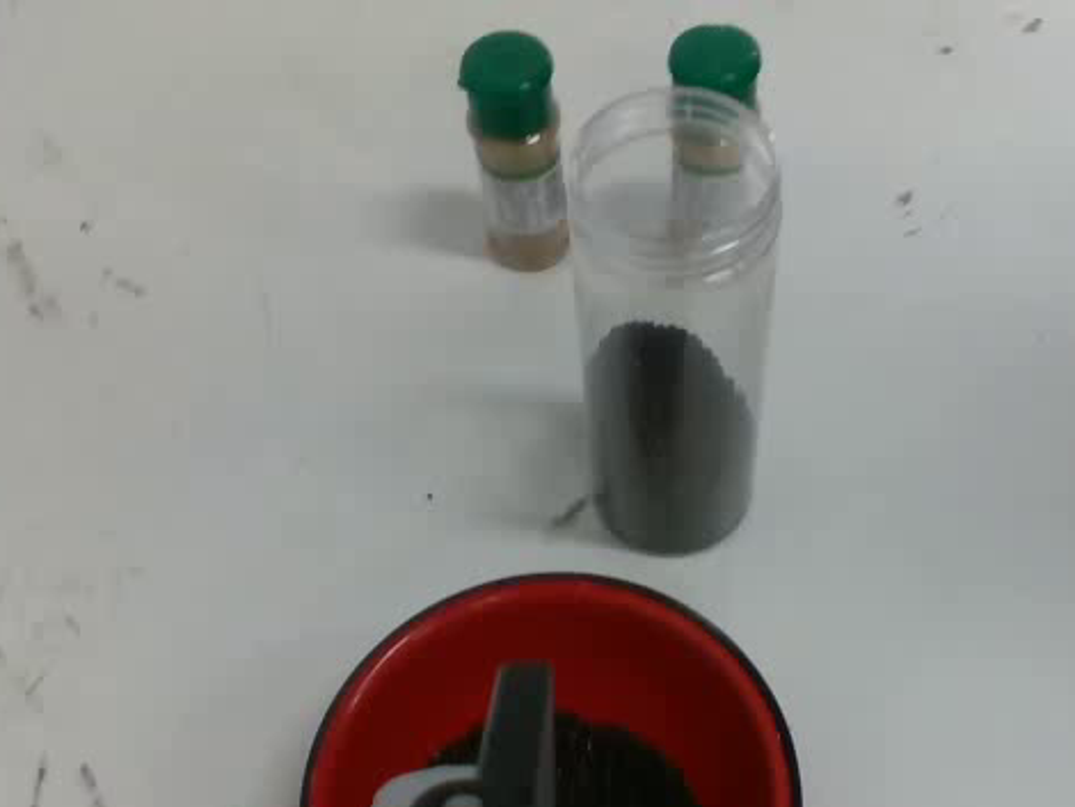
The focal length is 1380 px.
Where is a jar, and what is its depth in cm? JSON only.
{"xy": [671, 284], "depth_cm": 40.4}
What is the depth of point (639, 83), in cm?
66.9
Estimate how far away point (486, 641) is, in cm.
47.4
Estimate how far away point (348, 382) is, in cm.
58.7
